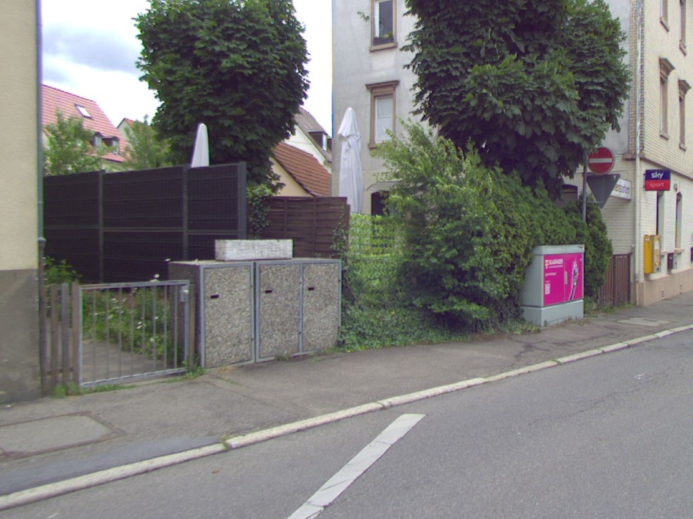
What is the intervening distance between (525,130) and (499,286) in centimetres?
365

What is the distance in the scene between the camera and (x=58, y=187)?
43.2ft

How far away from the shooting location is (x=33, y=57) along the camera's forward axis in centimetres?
648

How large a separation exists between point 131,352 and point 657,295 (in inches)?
558

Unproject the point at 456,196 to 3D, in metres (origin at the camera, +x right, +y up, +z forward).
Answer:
(1.85, 1.01, 10.14)

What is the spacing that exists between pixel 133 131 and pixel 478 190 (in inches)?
971

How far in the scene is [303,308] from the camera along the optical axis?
858 centimetres

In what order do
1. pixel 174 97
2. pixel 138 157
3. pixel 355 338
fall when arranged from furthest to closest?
pixel 138 157 > pixel 174 97 > pixel 355 338

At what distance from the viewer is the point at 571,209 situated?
1340 cm

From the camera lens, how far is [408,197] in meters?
9.87

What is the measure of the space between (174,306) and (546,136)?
25.5 ft

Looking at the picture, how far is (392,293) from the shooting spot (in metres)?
10.2

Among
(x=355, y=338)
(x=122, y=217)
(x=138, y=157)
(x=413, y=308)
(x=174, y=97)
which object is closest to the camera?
(x=355, y=338)

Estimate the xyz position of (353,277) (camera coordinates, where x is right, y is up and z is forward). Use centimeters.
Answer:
(14, -28, 984)

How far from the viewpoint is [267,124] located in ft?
67.3

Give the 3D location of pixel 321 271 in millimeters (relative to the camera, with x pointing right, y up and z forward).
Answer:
(-323, -161, 8759)

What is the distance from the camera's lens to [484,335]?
10123mm

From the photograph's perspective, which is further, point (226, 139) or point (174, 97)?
point (174, 97)

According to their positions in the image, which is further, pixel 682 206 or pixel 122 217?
pixel 682 206

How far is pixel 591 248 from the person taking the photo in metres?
12.8

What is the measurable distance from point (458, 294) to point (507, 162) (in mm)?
3889

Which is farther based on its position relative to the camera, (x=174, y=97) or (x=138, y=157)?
(x=138, y=157)

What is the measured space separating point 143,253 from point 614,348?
8.07m
